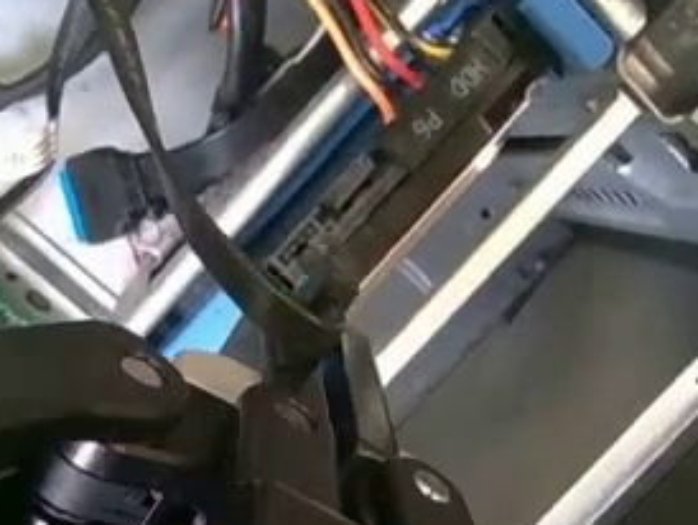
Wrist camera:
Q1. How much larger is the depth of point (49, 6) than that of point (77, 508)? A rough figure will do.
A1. 0.21m

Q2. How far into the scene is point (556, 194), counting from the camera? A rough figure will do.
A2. 0.19m

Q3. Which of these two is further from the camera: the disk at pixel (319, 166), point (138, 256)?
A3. Point (138, 256)

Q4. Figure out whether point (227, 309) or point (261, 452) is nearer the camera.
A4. Point (261, 452)

